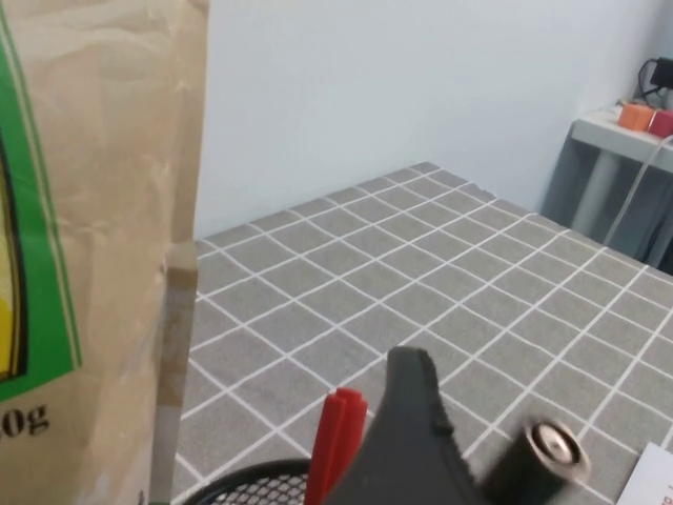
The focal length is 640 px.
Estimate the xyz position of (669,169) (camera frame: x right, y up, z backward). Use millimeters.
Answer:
(544, 146, -1030)

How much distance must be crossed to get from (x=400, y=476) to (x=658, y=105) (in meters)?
1.357

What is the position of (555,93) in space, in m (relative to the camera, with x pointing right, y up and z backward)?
(0.324, 0.242, -0.922)

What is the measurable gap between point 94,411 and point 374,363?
24.3cm

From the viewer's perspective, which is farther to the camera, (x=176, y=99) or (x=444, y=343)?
(x=444, y=343)

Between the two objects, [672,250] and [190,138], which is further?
[672,250]

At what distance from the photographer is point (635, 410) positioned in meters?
0.386

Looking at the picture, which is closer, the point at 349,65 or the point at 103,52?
the point at 103,52

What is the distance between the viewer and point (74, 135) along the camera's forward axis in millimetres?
141

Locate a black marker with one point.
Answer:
(551, 450)

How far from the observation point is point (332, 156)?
57.3 cm

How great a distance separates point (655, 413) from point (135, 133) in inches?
14.06

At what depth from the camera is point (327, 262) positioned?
0.483 meters

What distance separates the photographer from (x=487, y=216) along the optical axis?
23.67 inches

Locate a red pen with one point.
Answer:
(337, 437)

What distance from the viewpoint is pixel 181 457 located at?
30.5cm

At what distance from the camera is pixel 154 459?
221 mm

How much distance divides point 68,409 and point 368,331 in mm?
276

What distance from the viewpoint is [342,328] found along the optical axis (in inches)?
16.24
